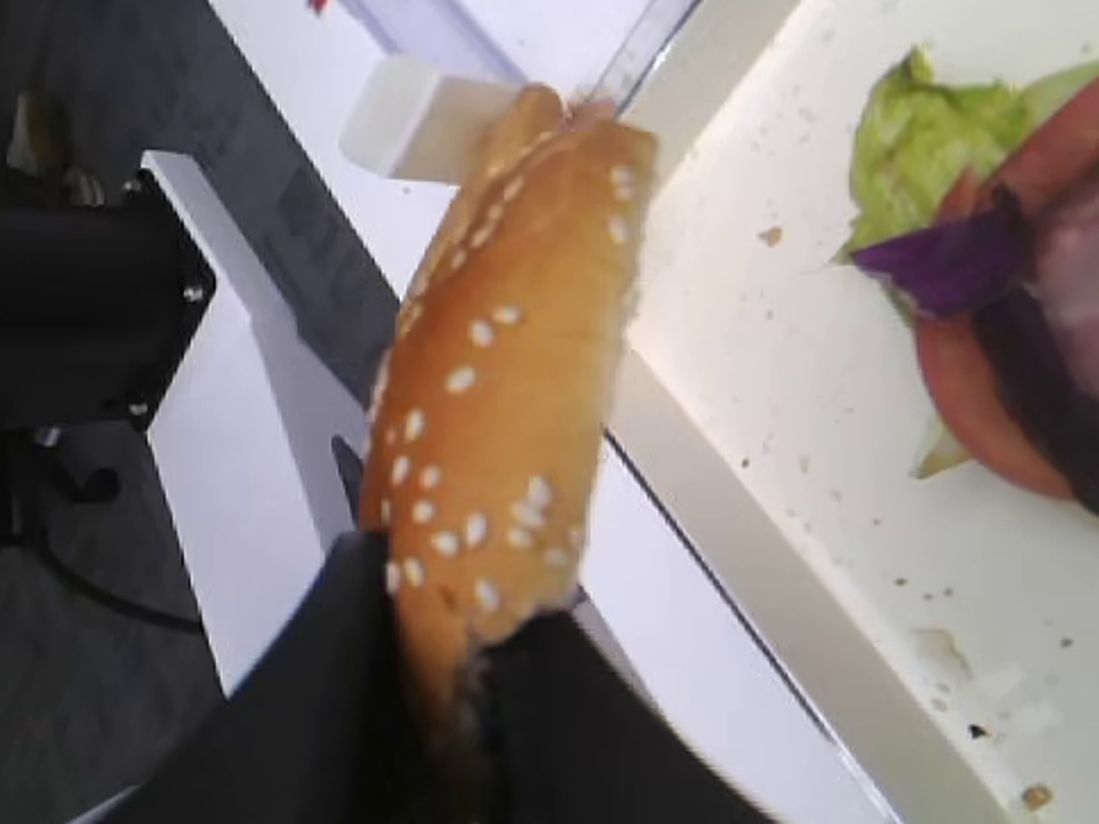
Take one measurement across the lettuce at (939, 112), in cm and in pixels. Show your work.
Real size ≈ 2.9 cm
Opposite edges: (897, 63), (991, 172)
Size in the image = √((991 − 897)² + (172 − 63)²) = 144 px
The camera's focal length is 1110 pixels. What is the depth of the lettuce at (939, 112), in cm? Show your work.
Depth = focal length × real size ÷ size in the image = 1110 × 2.9 ÷ 144 = 22.4 cm
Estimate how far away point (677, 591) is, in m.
0.316
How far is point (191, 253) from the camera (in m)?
0.466
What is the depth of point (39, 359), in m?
0.438
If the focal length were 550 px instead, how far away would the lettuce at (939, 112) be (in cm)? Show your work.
Depth = focal length × real size ÷ size in the image = 550 × 2.9 ÷ 144 = 11.1 cm
